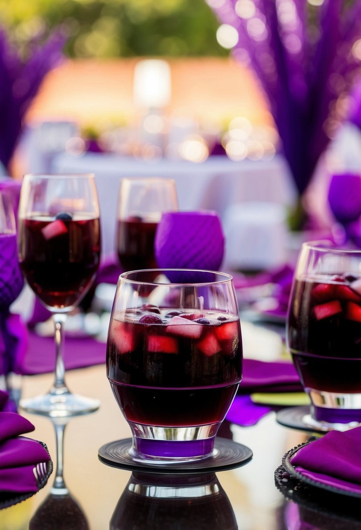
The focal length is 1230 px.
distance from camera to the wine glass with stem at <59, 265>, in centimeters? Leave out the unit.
101
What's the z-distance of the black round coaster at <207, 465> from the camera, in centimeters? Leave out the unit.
80
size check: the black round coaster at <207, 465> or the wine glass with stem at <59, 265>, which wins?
wine glass with stem
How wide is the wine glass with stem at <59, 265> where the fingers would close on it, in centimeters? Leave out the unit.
6
